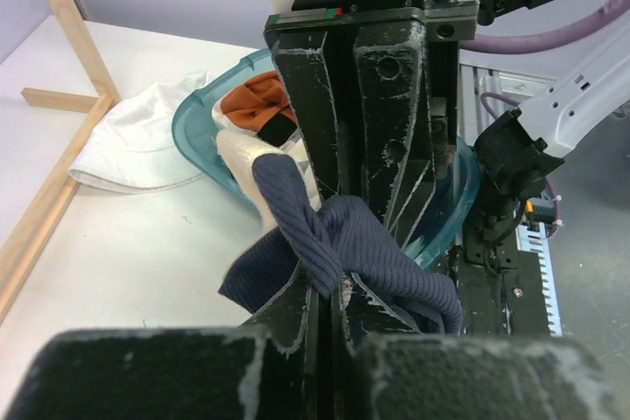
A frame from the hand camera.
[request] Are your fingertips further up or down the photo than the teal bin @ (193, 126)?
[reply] The fingertips are further down in the photo.
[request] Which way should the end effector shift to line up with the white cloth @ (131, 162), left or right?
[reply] It's left for the white cloth @ (131, 162).
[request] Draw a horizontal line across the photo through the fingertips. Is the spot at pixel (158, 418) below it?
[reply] Yes.
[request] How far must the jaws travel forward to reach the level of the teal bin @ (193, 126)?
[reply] Approximately 31.3 cm.
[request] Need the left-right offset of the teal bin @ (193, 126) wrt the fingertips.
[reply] Something like 17.4 cm left.
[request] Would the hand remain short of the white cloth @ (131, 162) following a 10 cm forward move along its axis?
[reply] yes
